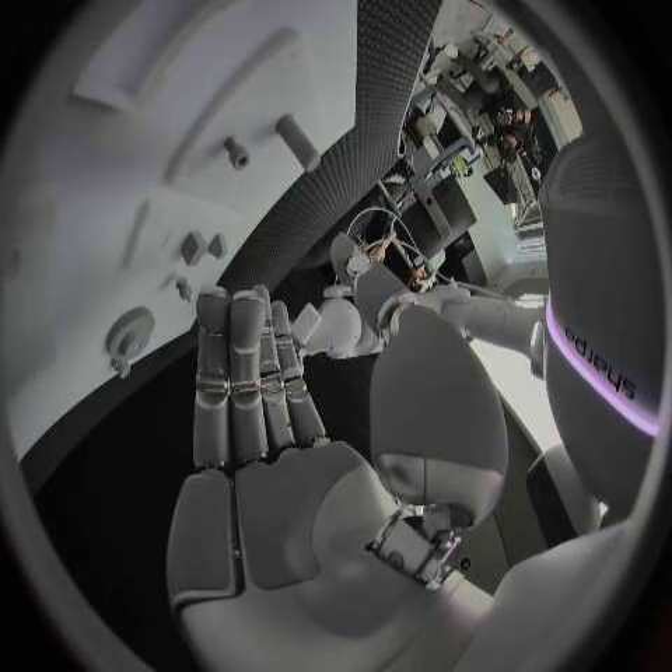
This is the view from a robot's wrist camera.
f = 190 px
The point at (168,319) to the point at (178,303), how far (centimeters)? The 3D distance between the point at (168,319) and the point at (178,303) comes to 2.9 cm.
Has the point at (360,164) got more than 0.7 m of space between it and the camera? no
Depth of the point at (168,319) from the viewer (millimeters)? The distance from the camera to the point at (168,319) is 206 mm.
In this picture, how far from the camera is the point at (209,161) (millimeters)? The distance between the lens and the point at (209,161) is 95 mm.
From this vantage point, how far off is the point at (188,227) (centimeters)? The estimated depth of the point at (188,227) from the camera is 12.8 cm.
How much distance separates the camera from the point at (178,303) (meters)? The point at (178,303) sits 0.204 m from the camera.
